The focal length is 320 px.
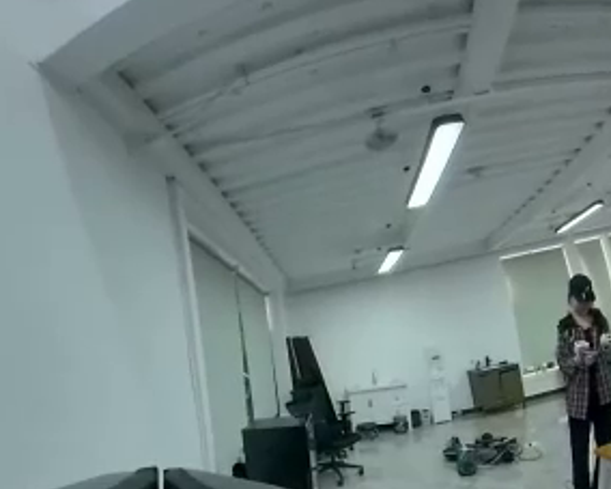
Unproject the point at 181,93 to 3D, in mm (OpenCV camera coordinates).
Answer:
(-626, -878, 1739)

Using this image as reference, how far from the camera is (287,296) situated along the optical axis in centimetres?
568.2

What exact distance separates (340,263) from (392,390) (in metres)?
2.172

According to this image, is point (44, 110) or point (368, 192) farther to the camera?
point (368, 192)

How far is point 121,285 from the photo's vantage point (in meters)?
1.185

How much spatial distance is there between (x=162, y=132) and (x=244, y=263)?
2.247 metres

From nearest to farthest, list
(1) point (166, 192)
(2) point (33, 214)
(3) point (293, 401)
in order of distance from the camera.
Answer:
1. (2) point (33, 214)
2. (1) point (166, 192)
3. (3) point (293, 401)

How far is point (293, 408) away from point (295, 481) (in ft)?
8.182

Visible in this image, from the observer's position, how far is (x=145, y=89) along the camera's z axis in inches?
63.31

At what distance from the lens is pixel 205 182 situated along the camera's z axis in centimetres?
254.4

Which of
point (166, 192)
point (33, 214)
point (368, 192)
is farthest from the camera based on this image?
point (368, 192)

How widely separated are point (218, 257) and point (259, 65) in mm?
2006

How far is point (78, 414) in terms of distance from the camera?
29.05 inches

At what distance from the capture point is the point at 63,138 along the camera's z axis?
103.4 cm

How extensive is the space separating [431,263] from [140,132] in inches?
202.38

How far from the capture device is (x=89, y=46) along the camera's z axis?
1017 mm

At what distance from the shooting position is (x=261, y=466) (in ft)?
5.713

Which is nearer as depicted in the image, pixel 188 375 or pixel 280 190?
pixel 188 375

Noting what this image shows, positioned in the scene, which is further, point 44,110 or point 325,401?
point 325,401

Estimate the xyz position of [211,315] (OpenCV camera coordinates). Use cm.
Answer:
(-79.7, 62.2, 278.6)

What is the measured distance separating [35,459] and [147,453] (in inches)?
23.40

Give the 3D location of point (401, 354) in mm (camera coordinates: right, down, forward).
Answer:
(1583, 1653, 5327)

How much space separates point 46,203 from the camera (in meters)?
0.858
